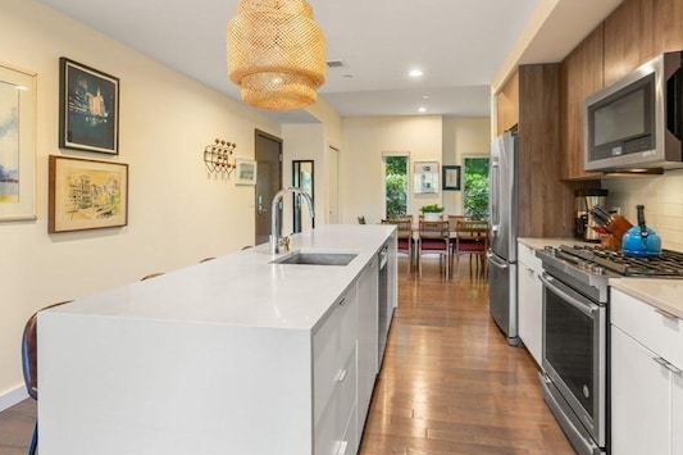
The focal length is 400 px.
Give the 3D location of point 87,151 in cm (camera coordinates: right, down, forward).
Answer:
(-183, -55, 297)

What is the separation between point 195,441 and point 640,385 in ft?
4.75

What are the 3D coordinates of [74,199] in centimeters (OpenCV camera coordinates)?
(-184, -20, 286)

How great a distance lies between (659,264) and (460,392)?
1.30 m

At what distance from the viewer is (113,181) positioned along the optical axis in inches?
126

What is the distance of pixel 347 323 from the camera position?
1529 millimetres

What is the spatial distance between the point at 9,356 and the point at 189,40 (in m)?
2.46

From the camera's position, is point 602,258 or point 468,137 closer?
point 602,258

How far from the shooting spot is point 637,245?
197 centimetres

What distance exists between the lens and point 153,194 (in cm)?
367

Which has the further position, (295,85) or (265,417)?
(295,85)

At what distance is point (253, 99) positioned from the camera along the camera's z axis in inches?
82.7

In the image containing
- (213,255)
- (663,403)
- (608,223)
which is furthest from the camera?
(213,255)

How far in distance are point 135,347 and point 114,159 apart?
8.52ft

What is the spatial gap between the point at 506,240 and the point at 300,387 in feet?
8.84

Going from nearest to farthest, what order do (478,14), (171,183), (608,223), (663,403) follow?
(663,403)
(608,223)
(478,14)
(171,183)

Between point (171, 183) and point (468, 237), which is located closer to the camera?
point (171, 183)

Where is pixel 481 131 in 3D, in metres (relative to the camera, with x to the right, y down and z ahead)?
(2.64, -1.81, 7.38)

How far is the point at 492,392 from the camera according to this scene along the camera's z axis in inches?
96.3

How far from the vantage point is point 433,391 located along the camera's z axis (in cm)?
247

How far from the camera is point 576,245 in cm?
259

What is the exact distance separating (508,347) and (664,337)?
2014 millimetres

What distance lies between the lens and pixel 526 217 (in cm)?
320
